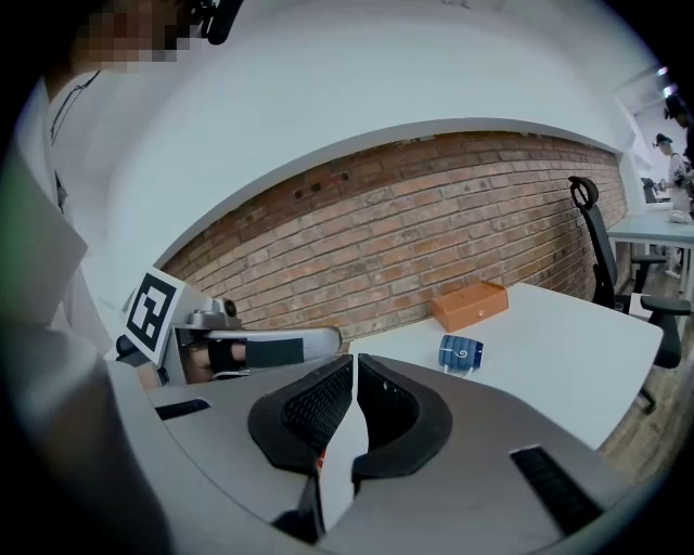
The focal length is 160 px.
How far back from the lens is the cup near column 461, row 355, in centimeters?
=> 29.0cm
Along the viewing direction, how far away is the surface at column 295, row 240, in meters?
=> 0.615m
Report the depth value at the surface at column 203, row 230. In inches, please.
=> 23.8in
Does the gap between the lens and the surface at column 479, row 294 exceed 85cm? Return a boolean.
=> false
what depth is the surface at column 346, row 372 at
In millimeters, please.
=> 93mm
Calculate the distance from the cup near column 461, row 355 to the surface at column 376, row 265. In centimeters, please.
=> 39.6cm
